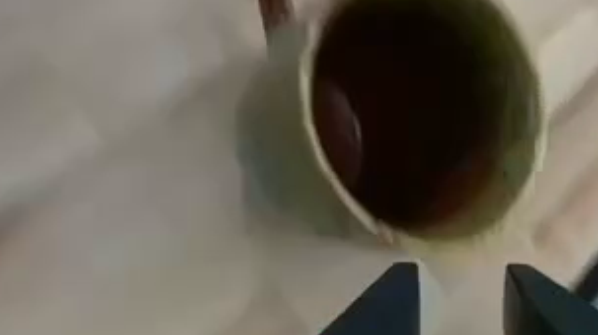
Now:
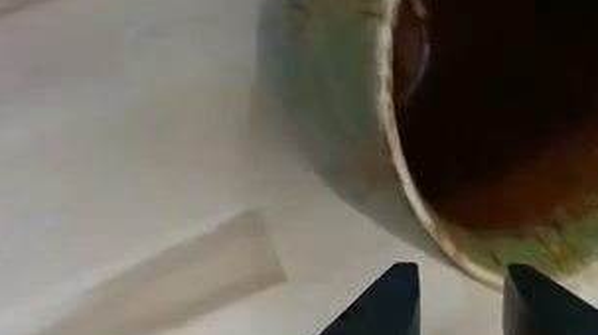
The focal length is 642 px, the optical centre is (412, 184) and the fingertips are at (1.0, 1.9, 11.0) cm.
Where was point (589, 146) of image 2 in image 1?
[480, 158]
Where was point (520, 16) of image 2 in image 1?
[410, 89]
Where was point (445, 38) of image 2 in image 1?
[367, 119]
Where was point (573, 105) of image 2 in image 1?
[462, 135]
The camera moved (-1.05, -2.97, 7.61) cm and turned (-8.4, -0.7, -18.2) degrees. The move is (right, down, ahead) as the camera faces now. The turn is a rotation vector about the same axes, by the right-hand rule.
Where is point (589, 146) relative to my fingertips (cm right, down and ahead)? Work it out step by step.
Match in image 1: (480, 158)
Lens distortion: small
With the camera's turn undone = (480, 158) rotated by (8.4, 0.7, 18.2) degrees = (509, 88)
Parallax in x = 509 − 589 = -80 px
Pixels from centre = 509 − 412 = 97 px
Depth = (focal length × move right − pixels from centre × move ahead) / parallax = (642 × (-1.05) − 97 × 7.61) / (-80) = (-674.1 − 738.17) / (-80) = -1412.27 / (-80) = 17.7 cm
Right of the camera = (x − centre x) × depth / focal length = (589 − 412) × 17.7 / 642 = 4.9 cm
Down from the camera = (y − centre y) × depth / focal length = (146 − 184) × 17.7 / 642 = -1.0 cm
Offset = (right, down, depth) − fingertips = (4.9, -1.0, 17.7) − (1.0, 1.9, 11.0) = (3.9, -2.9, 6.7) cm
Would the fingertips close on that exact spot? no
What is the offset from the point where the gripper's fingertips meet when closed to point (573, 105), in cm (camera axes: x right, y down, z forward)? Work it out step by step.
Match in image 1: (462, 135)
Lens distortion: small
With the camera's turn undone = (462, 135) rotated by (8.4, 0.7, 18.2) degrees = (499, 60)
Parallax in x = 499 − 573 = -74 px
Pixels from centre = 499 − 412 = 87 px
Depth = (focal length × move right − pixels from centre × move ahead) / parallax = (642 × (-1.05) − 87 × 7.61) / (-74) = (-674.1 − 662.07) / (-74) = -1336.17 / (-74) = 18.1 cm
Right of the camera = (x − centre x) × depth / focal length = (573 − 412) × 18.1 / 642 = 4.5 cm
Down from the camera = (y − centre y) × depth / focal length = (105 − 184) × 18.1 / 642 = -2.2 cm
Offset = (right, down, depth) − fingertips = (4.5, -2.2, 18.1) − (1.0, 1.9, 11.0) = (3.5, -4.1, 7.1) cm
Would the fingertips close on that exact spot? no
